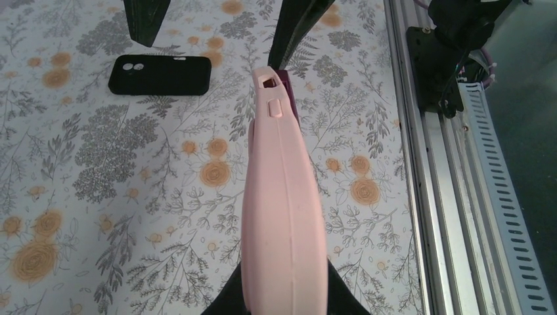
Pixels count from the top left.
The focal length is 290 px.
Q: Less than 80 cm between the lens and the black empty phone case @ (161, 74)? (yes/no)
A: yes
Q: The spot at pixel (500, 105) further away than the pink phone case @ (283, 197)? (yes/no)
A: yes
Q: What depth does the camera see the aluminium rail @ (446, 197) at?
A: approximately 38.5 cm
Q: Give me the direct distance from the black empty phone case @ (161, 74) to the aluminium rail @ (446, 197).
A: approximately 46.2 cm
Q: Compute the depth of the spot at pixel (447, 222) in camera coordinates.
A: approximately 36.9 cm
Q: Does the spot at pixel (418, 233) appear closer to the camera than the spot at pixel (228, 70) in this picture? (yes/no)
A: yes
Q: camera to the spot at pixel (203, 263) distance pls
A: approximately 32.6 cm
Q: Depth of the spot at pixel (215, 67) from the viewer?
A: approximately 47.4 cm
